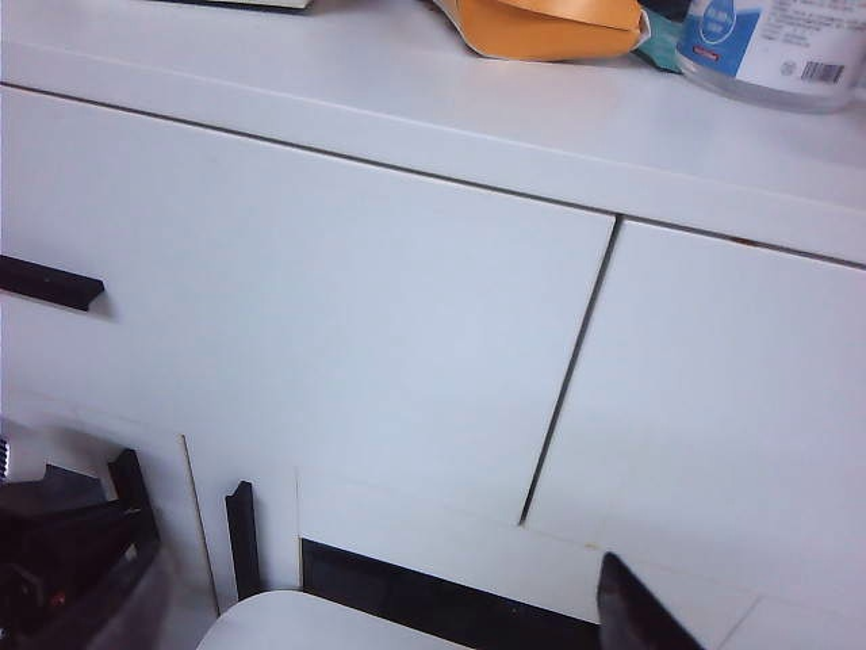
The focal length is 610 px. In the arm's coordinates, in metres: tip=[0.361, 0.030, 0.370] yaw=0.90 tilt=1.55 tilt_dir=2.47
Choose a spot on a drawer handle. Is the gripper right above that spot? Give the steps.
Drawer handle: at (34, 280)
Where the gripper would land: (383, 562)
Offset right in the image ~ -0.181 m
Offset up in the image ~ 0.191 m
Image right, in the arm's axes = (cos(yaw), sin(yaw)) = (cos(0.90), sin(0.90)) = (0.622, 0.783)
Image up, in the arm's axes = (-sin(yaw), cos(yaw)) = (-0.783, 0.622)
Move = offset right * image right + offset up * image up = -0.181 * (0.622, 0.783) + 0.191 * (-0.783, 0.622) = (-0.262, -0.023) m
Goal = tip + move = (0.361, 0.030) + (-0.262, -0.023) = (0.099, 0.007) m
Length of the move = sqrt((-0.262)**2 + (-0.023)**2) = 0.263 m
Lined up (within 0.02 m)? 0.263 >= 0.02, so no
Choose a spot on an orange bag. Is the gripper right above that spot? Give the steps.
Orange bag: at (533, 30)
Where the gripper would land: (383, 562)
Offset right in the image ~ 0.040 m
Offset up in the image ~ 0.247 m
Image right, in the arm's axes = (cos(yaw), sin(yaw)) = (cos(0.90), sin(0.90)) = (0.622, 0.783)
Image up, in the arm's axes = (-sin(yaw), cos(yaw)) = (-0.783, 0.622)
Move = offset right * image right + offset up * image up = 0.040 * (0.622, 0.783) + 0.247 * (-0.783, 0.622) = (-0.169, 0.185) m
Goal = tip + move = (0.361, 0.030) + (-0.169, 0.185) = (0.192, 0.215) m
Length of the move = sqrt((-0.169)**2 + 0.185**2) = 0.251 m
Lined up (within 0.02 m)? 0.251 >= 0.02, so no
